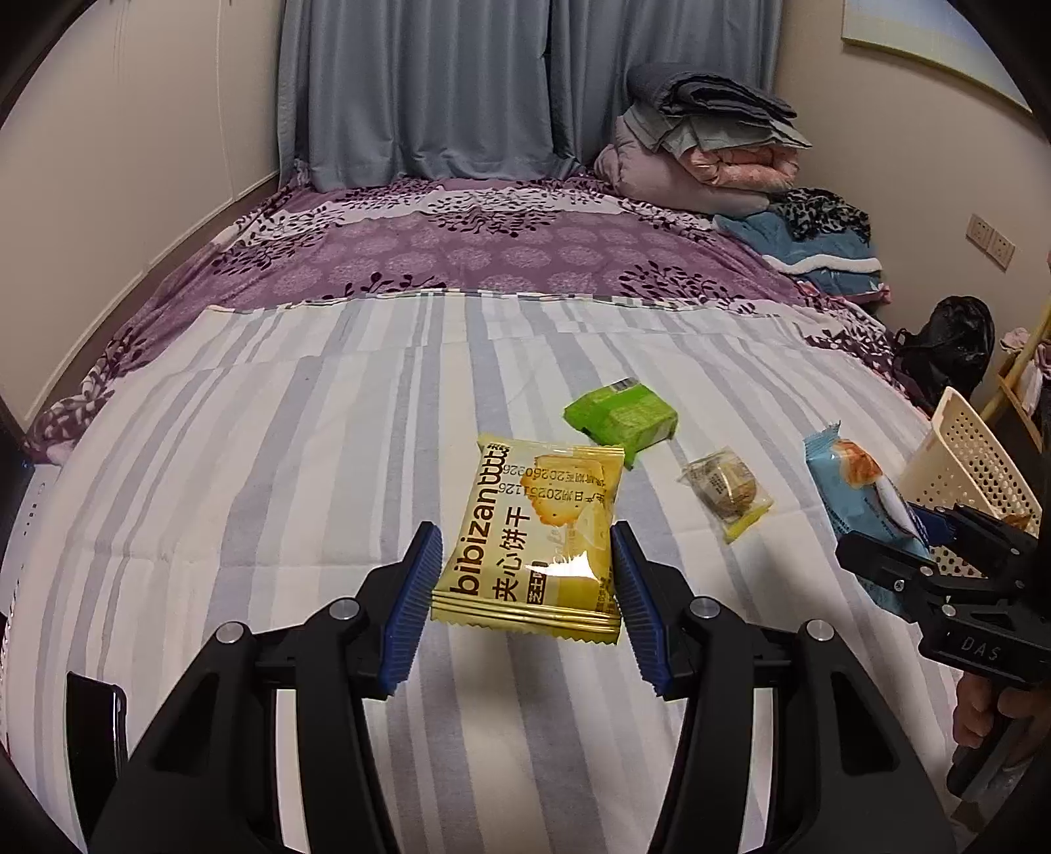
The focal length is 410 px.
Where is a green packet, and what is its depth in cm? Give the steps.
Location: (620, 416)
Edges: (589, 391), (657, 443)
Size in the image = √((657 − 589)² + (443 − 391)²) = 86 px
True size ≈ 6.8 cm
Distance = focal length × true size ÷ size in the image = 410 × 6.8 ÷ 86 = 32.4 cm
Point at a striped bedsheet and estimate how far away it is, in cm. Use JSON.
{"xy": [264, 459], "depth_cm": 28.0}
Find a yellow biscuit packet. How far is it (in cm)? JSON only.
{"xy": [533, 550], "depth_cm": 11.0}
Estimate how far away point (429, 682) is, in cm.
17.8
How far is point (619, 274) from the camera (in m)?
0.735
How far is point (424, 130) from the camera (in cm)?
104.9
